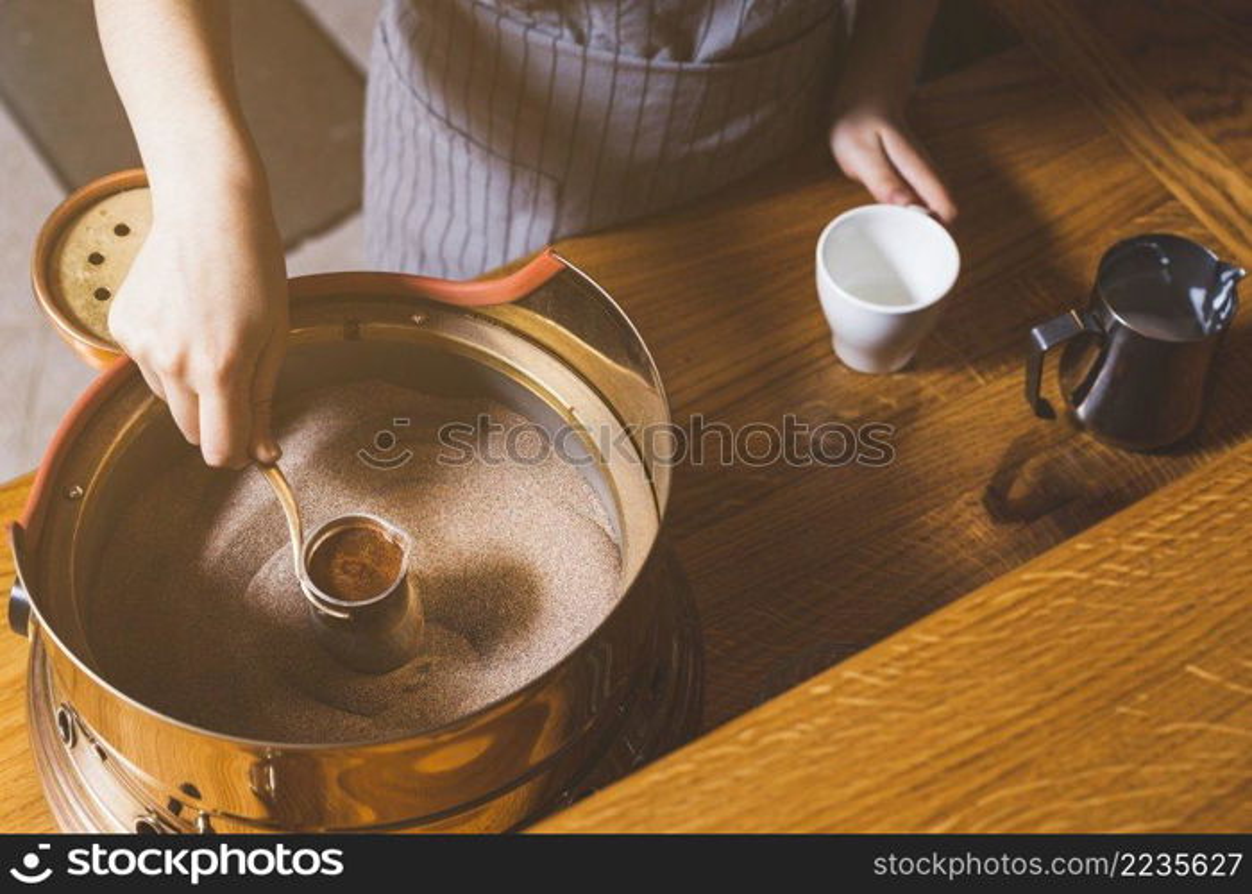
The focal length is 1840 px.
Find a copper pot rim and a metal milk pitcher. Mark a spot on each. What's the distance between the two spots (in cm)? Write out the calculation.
Copper pot rim: pixel (328, 285), depth: about 88.8 cm
Metal milk pitcher: pixel (1140, 342), depth: about 95.2 cm
Gap in the image plane: about 41.1 cm
Depth gap = 95.2 - 88.8 = 6.4 cm
Distance = sqrt(gap in the image plane^2 + depth gap^2) = sqrt(41.1^2 + 6.4^2) = 41.6 cm
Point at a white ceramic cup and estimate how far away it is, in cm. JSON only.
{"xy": [884, 283], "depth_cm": 107.3}
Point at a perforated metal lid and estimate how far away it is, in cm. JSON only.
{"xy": [90, 258], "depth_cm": 94.5}
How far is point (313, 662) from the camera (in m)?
0.865
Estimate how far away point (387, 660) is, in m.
0.852
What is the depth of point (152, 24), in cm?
92.8
